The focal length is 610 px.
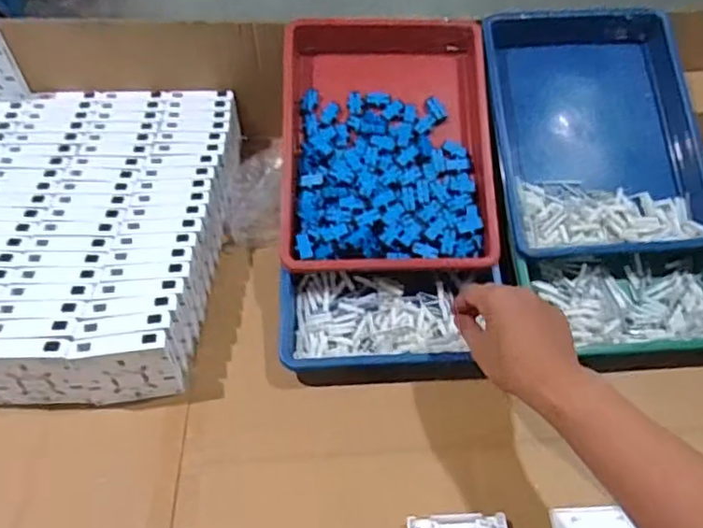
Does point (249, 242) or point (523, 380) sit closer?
point (523, 380)

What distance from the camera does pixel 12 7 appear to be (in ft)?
7.761

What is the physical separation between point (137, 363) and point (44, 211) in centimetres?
22.6

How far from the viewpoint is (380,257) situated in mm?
672

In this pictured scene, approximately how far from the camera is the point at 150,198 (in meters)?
0.703

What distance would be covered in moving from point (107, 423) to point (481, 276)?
41.9 centimetres

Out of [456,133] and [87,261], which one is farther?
[456,133]

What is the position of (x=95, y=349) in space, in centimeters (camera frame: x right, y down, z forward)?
(-23.5, 7.8, 57.6)

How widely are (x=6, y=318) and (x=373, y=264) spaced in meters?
0.363

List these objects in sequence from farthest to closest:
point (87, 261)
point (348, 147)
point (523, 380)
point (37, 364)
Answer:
point (348, 147) → point (87, 261) → point (37, 364) → point (523, 380)

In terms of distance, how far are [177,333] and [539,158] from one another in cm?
45.8

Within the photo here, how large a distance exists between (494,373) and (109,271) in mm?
395

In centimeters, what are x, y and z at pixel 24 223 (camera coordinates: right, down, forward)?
(-35.2, -4.3, 67.9)

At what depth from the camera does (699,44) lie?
85.8cm

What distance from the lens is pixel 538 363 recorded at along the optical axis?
1.614ft

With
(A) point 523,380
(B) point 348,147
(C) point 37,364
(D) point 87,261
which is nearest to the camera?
(A) point 523,380

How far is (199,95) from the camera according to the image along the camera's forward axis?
0.824 m

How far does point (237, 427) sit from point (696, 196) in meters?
0.576

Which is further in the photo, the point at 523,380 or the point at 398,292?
the point at 398,292

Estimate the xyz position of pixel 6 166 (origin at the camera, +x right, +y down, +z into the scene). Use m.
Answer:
(-0.407, -0.115, 0.744)

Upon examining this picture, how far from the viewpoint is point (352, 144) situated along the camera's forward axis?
28.65 inches

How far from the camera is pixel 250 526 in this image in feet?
1.854

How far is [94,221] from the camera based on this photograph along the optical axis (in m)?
0.682
